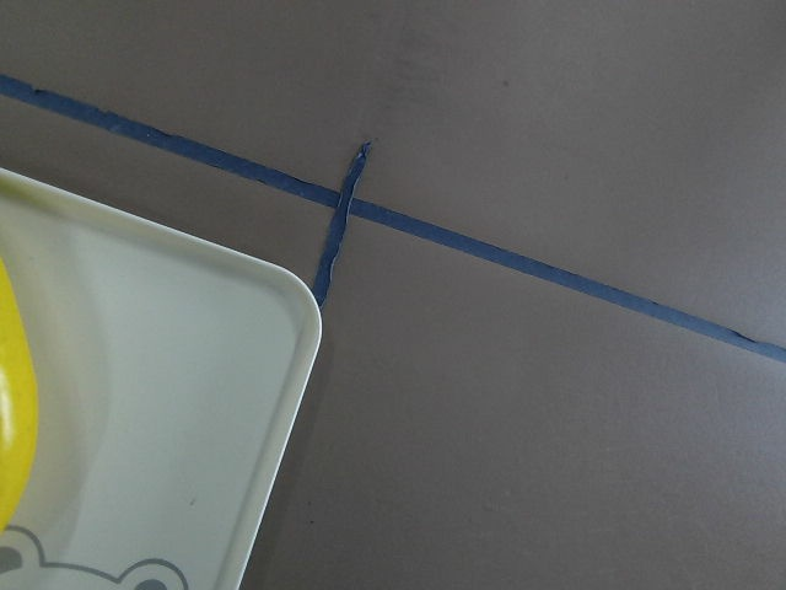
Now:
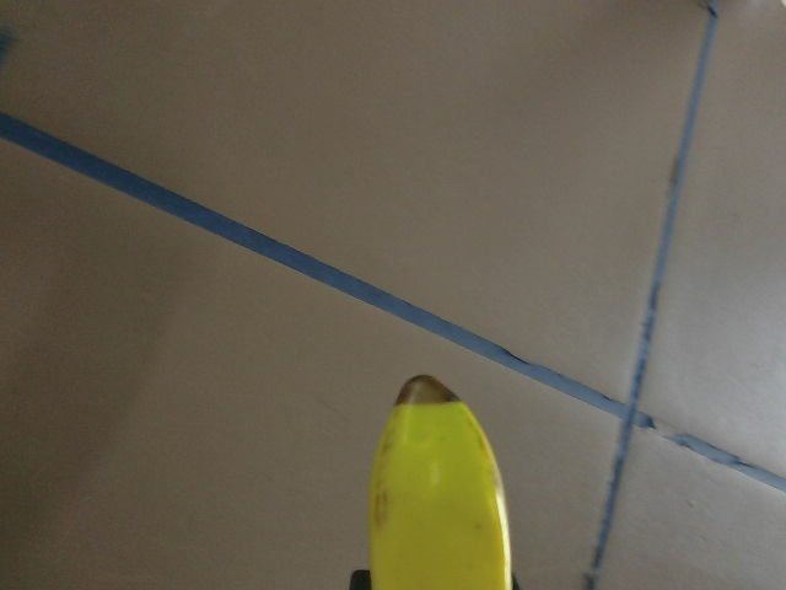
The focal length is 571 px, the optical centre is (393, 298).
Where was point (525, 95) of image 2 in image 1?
[724, 110]
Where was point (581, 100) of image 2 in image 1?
[772, 104]
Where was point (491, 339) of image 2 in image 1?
[727, 325]
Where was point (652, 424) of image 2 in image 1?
out of view
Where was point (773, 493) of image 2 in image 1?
out of view
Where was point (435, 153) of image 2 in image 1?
[660, 174]
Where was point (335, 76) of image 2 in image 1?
[576, 127]
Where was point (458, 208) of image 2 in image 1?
[685, 217]
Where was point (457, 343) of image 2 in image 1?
[700, 332]
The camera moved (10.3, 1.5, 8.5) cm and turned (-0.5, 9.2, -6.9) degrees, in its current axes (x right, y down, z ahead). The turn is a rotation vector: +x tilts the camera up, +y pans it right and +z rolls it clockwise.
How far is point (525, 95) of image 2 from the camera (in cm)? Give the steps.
Match in image 1: (724, 110)
Lens distortion: small
Corrected for the turn = (724, 110) rotated by (0.5, -9.2, 6.9) degrees = (630, 152)
Parallax in x = 630 - 525 = 105 px
Pixels from centre = 630 - 393 = 237 px
Depth = (focal length * move right - pixels from centre * move ahead) / parallax = (571 * 10.3 - 237 * 8.5) / 105 = (5881.3 - 2014.5) / 105 = 3866.8 / 105 = 36.8 cm
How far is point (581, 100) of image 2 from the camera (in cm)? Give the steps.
Match in image 1: (772, 104)
Lens distortion: small
Corrected for the turn = (772, 104) rotated by (0.5, -9.2, 6.9) degrees = (671, 154)
Parallax in x = 671 - 581 = 90 px
Pixels from centre = 671 - 393 = 278 px
Depth = (focal length * move right - pixels from centre * move ahead) / parallax = (571 * 10.3 - 278 * 8.5) / 90 = (5881.3 - 2363) / 90 = 3518.3 / 90 = 39.1 cm
